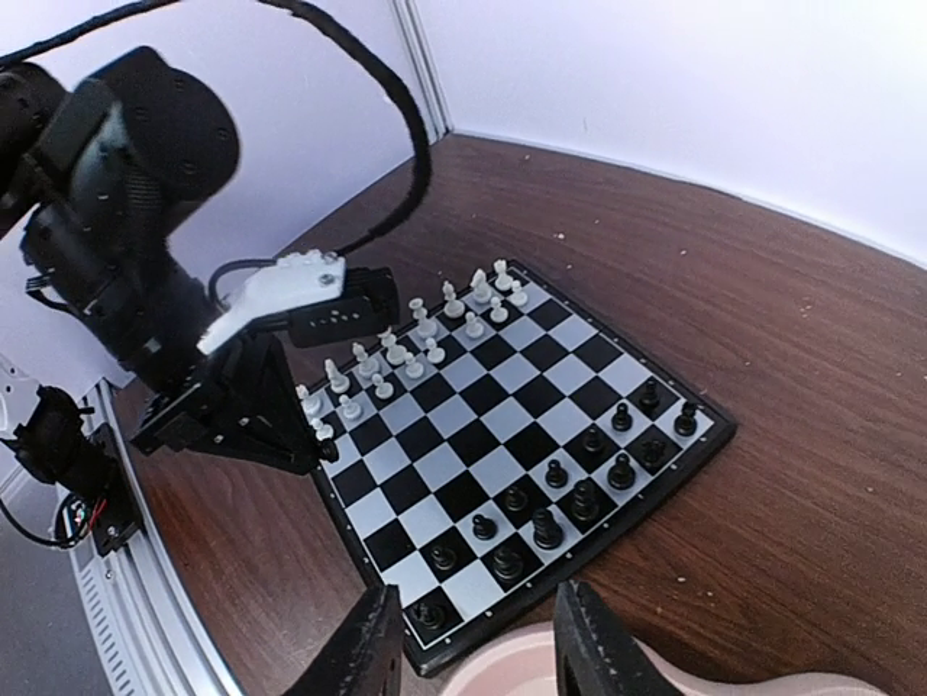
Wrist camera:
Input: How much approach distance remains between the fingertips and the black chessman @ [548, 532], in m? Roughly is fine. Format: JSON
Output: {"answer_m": 0.16}
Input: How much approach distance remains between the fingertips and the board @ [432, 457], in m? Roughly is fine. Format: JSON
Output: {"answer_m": 0.24}
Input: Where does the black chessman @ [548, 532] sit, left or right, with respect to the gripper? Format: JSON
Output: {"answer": "right"}
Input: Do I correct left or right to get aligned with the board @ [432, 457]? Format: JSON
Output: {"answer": "left"}
